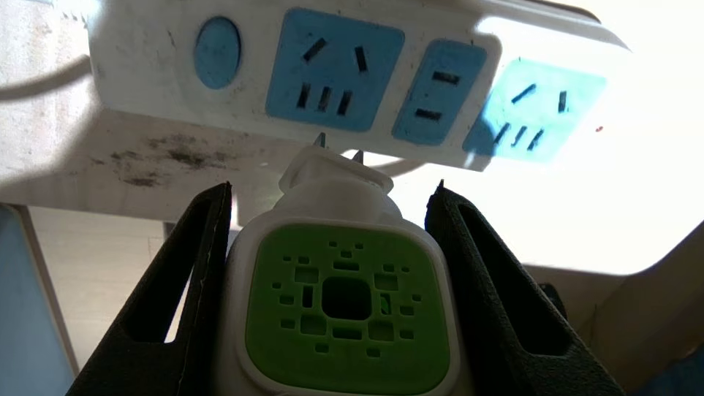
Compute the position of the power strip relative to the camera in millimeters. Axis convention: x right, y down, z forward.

(0, -54, 147)

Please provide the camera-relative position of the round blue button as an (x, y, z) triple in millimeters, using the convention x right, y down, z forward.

(-22, -52, 146)

